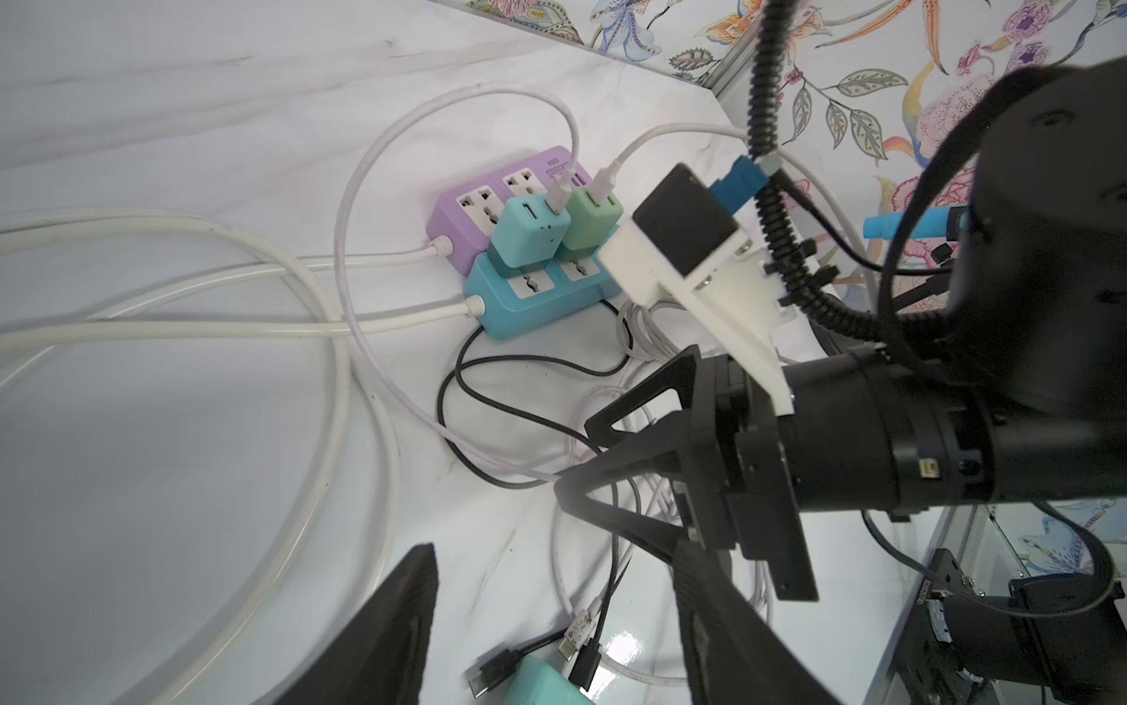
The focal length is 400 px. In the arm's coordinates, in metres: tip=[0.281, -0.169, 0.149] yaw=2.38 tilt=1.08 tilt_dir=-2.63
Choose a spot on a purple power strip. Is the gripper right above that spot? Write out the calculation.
Purple power strip: at (452, 224)
Spot straight below the gripper: (425, 580)
Error right in the picture ≈ -0.022 m (measured parallel to the ground, though from here the point appears right of the landing spot)
Error up in the picture ≈ 0.193 m
Picture right, in the arm's axes = (cos(yaw), sin(yaw)) = (cos(2.38), sin(2.38)) = (-0.724, 0.690)
Picture up, in the arm's axes = (-sin(yaw), cos(yaw)) = (-0.690, -0.724)
Move = error right · picture right + error up · picture up = -0.022 · (-0.724, 0.690) + 0.193 · (-0.690, -0.724) = (-0.117, -0.155) m
Goal = tip + move = (0.281, -0.169) + (-0.117, -0.155) = (0.164, -0.324) m
Distance to move = √((-0.117)² + (-0.155)²) = 0.194 m
Lined up (within 0.02 m)? 0.194 ≥ 0.02, so no
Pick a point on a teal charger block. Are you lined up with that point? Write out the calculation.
Teal charger block: at (537, 681)
Spot straight below the gripper: (425, 580)
Error right in the picture ≈ 0.052 m
Error up in the picture ≈ -0.039 m
Picture right, in the arm's axes = (cos(yaw), sin(yaw)) = (cos(2.38), sin(2.38)) = (-0.724, 0.690)
Picture up, in the arm's axes = (-sin(yaw), cos(yaw)) = (-0.690, -0.724)
Move = error right · picture right + error up · picture up = 0.052 · (-0.724, 0.690) + (-0.039) · (-0.690, -0.724) = (-0.011, 0.064) m
Goal = tip + move = (0.281, -0.169) + (-0.011, 0.064) = (0.270, -0.105) m
Distance to move = √((-0.011)² + 0.064²) = 0.065 m
Lined up (within 0.02 m)? 0.065 ≥ 0.02, so no
